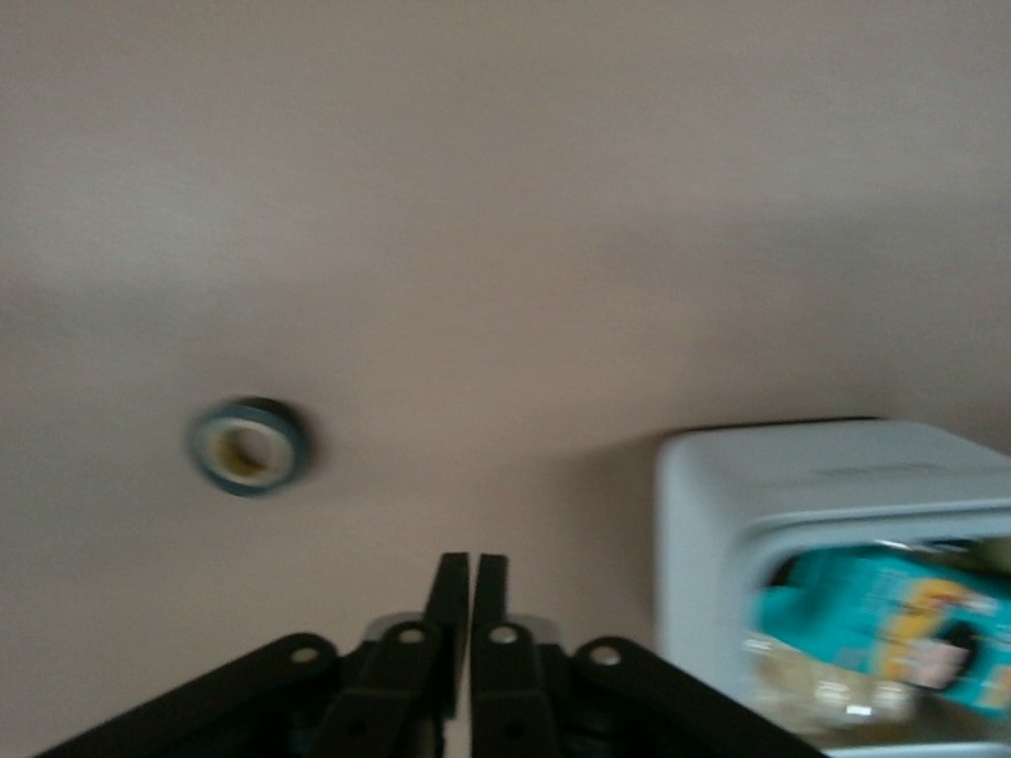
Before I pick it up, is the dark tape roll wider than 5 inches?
No

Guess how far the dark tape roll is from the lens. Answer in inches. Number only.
12.4

